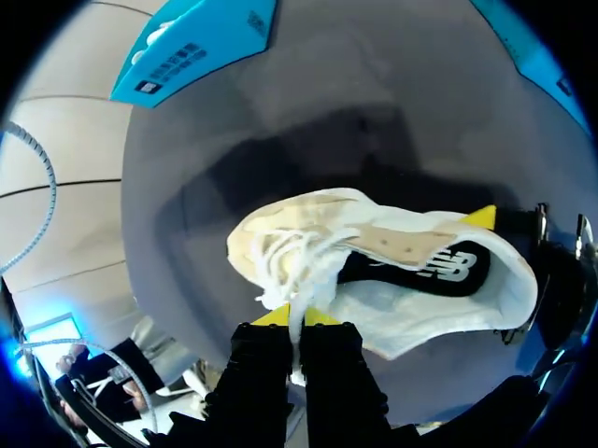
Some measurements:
Query: Who's farther from the camera here, point (371, 303) or point (149, 301)?
Result: Point (149, 301).
Query: Estimate the camera's range to point (249, 135). Report lengths in m.
Result: 0.238 m.
Query: For this image, determine the depth of point (407, 380). Report lengths in m.
Result: 0.195 m.
Query: Which one is less deep in the scene, point (455, 300) or point (367, 83)?
Result: Point (455, 300).
Query: I need the actual distance from point (455, 300) to point (179, 200), not the on-screen one. Report lengths in m.
Result: 0.418 m.
Query: How far are point (407, 380) and point (149, 301) from each other, in m?
Result: 0.679 m.
Query: Estimate depth: point (179, 200). Report lengths in m.
Result: 0.313 m.
